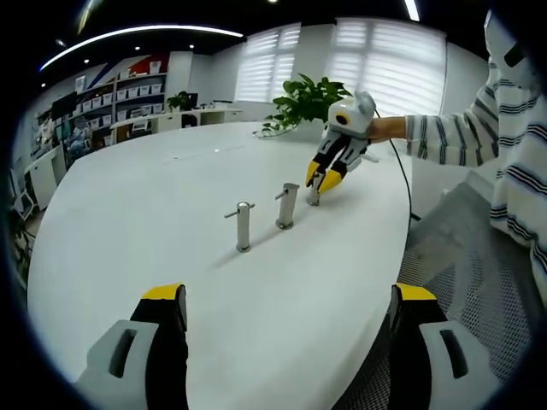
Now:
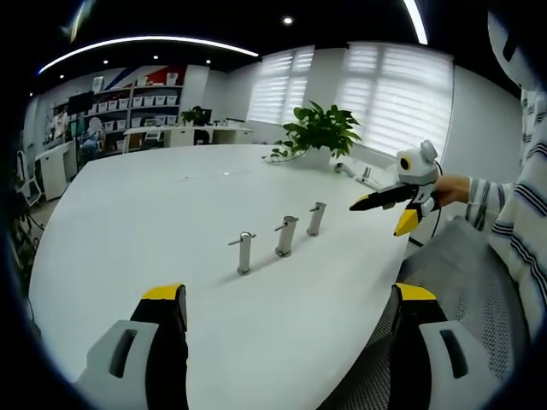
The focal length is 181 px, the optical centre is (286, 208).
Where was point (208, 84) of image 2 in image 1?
[193, 68]
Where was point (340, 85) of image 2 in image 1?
[329, 61]
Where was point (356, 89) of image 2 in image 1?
[346, 63]
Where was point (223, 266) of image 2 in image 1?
[220, 244]
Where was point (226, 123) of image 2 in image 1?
[214, 105]
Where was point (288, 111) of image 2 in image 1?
[276, 88]
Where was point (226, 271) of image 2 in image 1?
[224, 249]
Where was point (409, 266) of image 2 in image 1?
[414, 237]
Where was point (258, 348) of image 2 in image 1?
[268, 335]
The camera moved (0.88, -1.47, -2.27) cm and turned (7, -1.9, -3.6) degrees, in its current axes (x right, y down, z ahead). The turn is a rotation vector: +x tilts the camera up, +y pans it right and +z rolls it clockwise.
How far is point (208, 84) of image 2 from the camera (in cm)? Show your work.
In image 1: (193, 68)
Lens distortion: too large to triangulate
Depth by eye: about 403.0 cm
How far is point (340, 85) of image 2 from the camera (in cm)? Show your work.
In image 1: (329, 61)
Lens distortion: too large to triangulate
Depth by eye: about 228.0 cm
